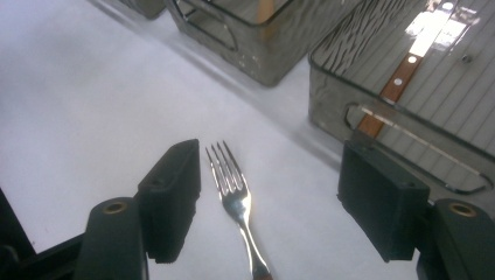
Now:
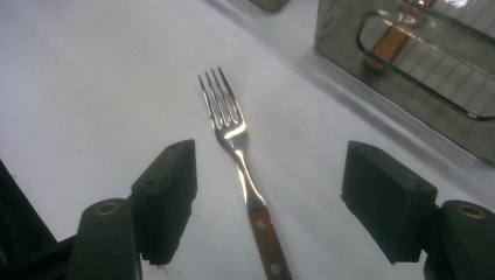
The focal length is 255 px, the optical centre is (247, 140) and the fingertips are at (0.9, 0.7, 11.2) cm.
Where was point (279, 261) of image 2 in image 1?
out of view
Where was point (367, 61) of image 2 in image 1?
[355, 135]
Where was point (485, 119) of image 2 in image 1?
[463, 193]
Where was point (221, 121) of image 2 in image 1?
[227, 191]
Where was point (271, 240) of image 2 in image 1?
out of view
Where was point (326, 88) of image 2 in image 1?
[321, 156]
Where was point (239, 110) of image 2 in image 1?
[244, 180]
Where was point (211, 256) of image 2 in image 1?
out of view
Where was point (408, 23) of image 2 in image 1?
[382, 114]
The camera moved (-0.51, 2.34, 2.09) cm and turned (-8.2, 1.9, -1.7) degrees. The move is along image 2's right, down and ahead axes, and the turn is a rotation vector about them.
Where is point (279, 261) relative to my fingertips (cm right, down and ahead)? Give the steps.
Same point in image 1: out of view, so can't triangulate
Depth ~ 15.4 cm
Right of the camera = (x - centre x) * depth / focal length = (279 - 247) * 15.4 / 255 = 1.9 cm
Down from the camera = (y - centre y) * depth / focal length = (261 - 140) * 15.4 / 255 = 7.3 cm
From the fingertips = (right, down, depth) - fingertips = (1.9, 7.3, 15.4) - (0.9, 0.7, 11.2) = (1.0, 6.6, 4.2) cm
Between the fingers? no
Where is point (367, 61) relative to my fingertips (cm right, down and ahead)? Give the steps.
Same point in image 1: (355, 135)
Lens distortion: small
With the camera's turn undone = (355, 135) rotated by (8.2, -1.9, 1.7) degrees = (347, 102)
Parallax in y = 102 - 61 = 41 px
Pixels from centre = 102 - 140 = -38 px
Depth = (focal length * move down - pixels from centre * move ahead) / parallax = (255 * 2.34 - (-38) * 2.09) / 41 = (596.7 - (-79.42)) / 41 = 676.12 / 41 = 16.5 cm
Right of the camera = (x - centre x) * depth / focal length = (367 - 247) * 16.5 / 255 = 7.8 cm
Down from the camera = (y - centre y) * depth / focal length = (61 - 140) * 16.5 / 255 = -5.1 cm
From the fingertips = (right, down, depth) - fingertips = (7.8, -5.1, 16.5) - (0.9, 0.7, 11.2) = (6.9, -5.8, 5.3) cm
Between the fingers? no
